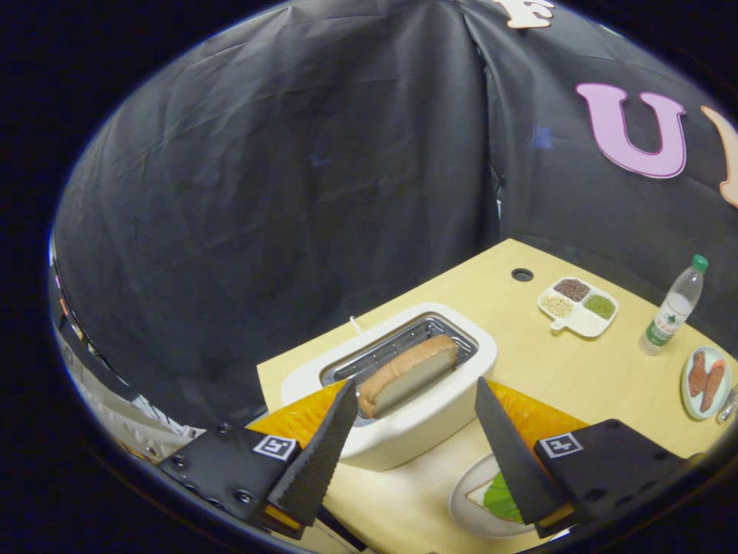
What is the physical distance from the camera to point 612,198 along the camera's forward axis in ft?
1.23

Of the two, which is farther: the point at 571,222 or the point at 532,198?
the point at 532,198

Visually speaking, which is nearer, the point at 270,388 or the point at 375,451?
the point at 375,451

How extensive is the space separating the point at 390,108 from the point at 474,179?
14.02 inches

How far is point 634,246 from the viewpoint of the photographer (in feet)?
1.19

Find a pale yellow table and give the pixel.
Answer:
(586, 369)

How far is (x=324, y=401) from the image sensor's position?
0.380 feet

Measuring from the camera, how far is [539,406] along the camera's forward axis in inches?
3.25

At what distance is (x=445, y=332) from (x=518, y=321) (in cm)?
26.2

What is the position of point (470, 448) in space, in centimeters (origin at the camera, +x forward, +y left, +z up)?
(23.5, -11.7, -25.9)

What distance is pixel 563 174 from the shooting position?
0.48 meters

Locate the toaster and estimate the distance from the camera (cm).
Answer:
(417, 415), 16.1 cm

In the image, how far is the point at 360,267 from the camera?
0.74 meters

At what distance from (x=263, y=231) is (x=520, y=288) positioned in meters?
0.63

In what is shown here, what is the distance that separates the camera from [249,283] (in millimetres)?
642

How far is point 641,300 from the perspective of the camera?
0.32 meters

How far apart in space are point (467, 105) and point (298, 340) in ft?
3.23

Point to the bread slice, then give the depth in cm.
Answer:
(410, 373), 15.6 cm

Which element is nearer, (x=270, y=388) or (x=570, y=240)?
(x=270, y=388)

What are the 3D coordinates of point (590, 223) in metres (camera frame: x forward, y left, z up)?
(0.470, -0.578, 0.180)
